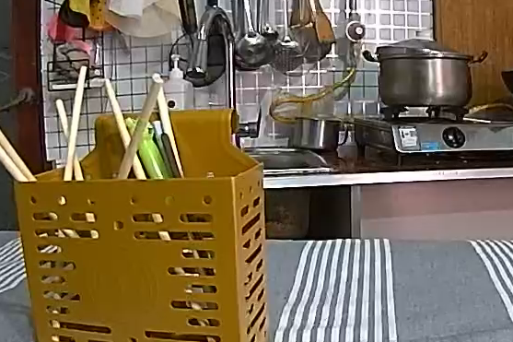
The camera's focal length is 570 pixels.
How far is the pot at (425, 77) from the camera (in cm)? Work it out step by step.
Actual span ≈ 16.5 cm
Opposite edges: (424, 106), (425, 39)
Apparent span = sqrt((425 - 424)^2 + (106 - 39)^2) = 67 px
Depth = focal length * actual span / apparent span = 570 * 16.5 / 67 = 140.4 cm
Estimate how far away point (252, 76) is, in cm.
158.9
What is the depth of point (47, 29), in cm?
149.6
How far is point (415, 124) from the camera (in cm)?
126.0
